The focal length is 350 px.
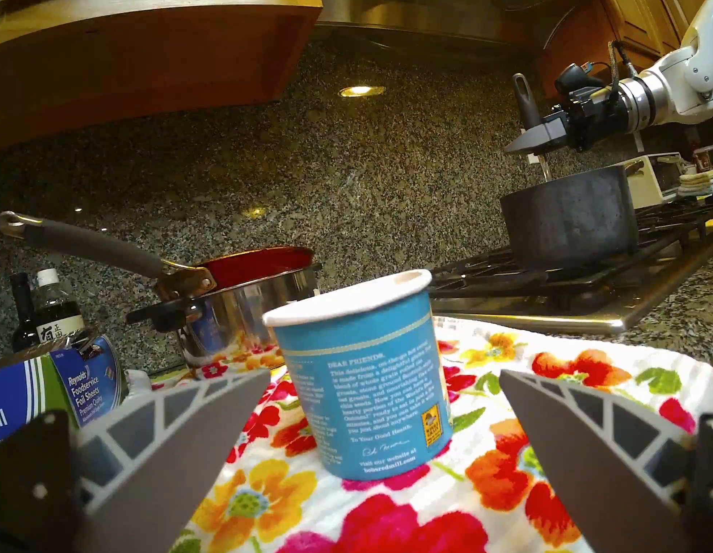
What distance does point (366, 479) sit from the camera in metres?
0.152

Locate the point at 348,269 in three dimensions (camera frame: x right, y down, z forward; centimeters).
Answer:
(-1.8, -1.5, 75.7)

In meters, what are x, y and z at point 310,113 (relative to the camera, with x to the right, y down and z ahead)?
(-0.101, -0.348, 0.742)

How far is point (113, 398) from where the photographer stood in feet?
1.079

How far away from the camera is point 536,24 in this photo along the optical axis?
0.938m

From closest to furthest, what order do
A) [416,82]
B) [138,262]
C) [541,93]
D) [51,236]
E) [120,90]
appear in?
[51,236]
[138,262]
[120,90]
[416,82]
[541,93]

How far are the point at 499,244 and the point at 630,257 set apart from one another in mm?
656

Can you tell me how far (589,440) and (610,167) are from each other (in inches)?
16.80

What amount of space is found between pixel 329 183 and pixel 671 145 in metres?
1.878

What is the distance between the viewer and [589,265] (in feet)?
1.187

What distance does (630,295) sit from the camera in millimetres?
276

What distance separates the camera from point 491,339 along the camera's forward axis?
0.286 metres

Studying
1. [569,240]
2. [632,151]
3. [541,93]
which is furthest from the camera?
[632,151]

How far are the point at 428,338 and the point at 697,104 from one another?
0.545 metres

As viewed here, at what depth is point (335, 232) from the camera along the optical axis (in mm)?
750

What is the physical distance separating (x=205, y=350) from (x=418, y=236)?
572mm

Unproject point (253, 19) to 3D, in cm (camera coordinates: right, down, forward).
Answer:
(-14.6, -35.4, 45.0)

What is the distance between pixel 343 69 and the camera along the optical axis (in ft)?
2.555

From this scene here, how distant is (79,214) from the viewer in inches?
22.19

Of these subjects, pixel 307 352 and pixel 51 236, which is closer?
pixel 307 352

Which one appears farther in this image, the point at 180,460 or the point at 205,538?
the point at 205,538

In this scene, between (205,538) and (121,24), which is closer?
(205,538)

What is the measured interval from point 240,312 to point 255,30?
40.6cm
